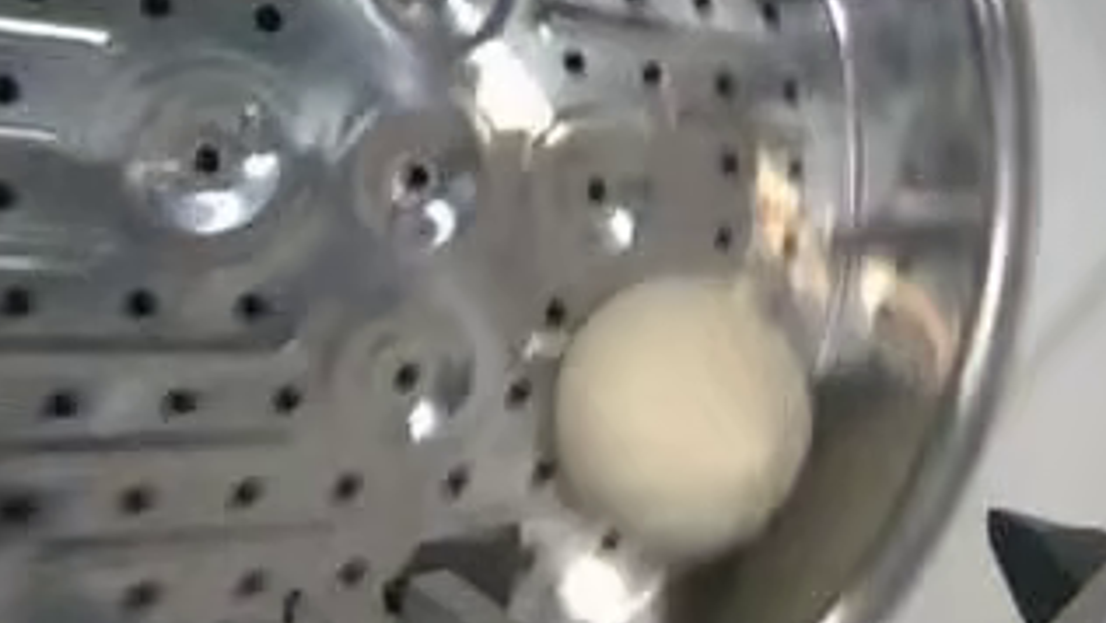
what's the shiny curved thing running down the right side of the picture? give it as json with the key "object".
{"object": "rim of a metal container"}
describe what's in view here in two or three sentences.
a smooth, round, cream-coloured object that looks like a bun or ball sits near the curved edge of a shiny metal container. the metal base is covered in small dark holes, with some round dimples and bright reflections. dark gripper tips show at the bottom, and there's a pale surface outside the rim on the right.
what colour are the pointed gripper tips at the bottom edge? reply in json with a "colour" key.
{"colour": "dark grey"}
20 cm: is the pale bun located at (684,414) wider than that?
Nope.
